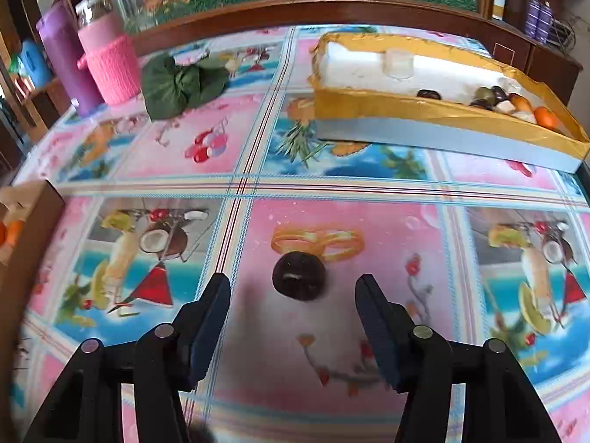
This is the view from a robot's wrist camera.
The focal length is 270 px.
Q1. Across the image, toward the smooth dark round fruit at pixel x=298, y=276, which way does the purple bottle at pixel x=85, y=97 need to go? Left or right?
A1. Right.

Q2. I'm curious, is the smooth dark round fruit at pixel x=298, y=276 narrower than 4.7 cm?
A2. Yes.

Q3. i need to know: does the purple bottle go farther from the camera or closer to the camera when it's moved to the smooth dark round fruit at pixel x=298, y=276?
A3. Closer.

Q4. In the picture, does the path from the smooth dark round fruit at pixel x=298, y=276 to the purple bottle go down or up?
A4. Up.

